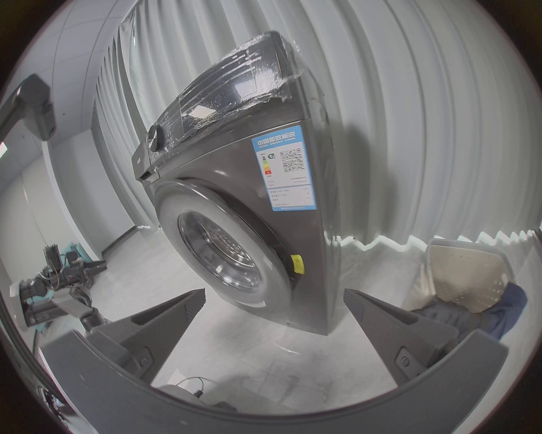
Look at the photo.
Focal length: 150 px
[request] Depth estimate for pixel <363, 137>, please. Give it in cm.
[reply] 52.6 cm
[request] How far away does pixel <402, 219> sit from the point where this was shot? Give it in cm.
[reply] 64.3 cm
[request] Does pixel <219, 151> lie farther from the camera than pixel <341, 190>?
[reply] no
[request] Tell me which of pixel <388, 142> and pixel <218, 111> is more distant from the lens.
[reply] pixel <388, 142>
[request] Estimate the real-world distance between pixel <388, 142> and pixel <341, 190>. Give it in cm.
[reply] 33.6 cm
